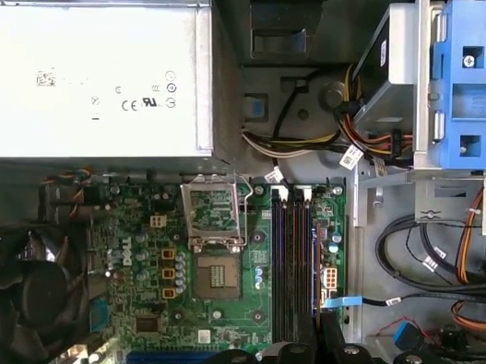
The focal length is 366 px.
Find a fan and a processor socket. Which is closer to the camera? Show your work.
Fan: at (37, 294), depth ≈ 23.2 cm
Processor socket: at (217, 267), depth ≈ 33.7 cm
Compare the depths: 23.2 < 33.7
Closer: fan
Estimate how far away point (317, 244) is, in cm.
33.2
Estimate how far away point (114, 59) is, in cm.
18.7
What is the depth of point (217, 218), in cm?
33.5
